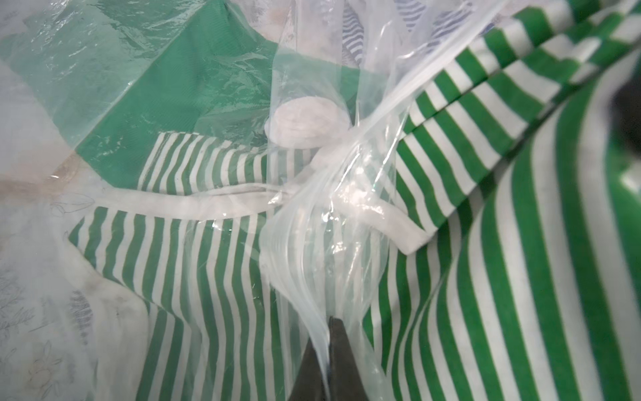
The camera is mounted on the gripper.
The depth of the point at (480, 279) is 8.1 cm.
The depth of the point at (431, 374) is 9.1 cm.
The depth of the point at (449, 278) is 9.3 cm.
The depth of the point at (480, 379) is 7.7 cm.
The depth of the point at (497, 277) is 7.7 cm.
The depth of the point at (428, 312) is 9.9 cm.
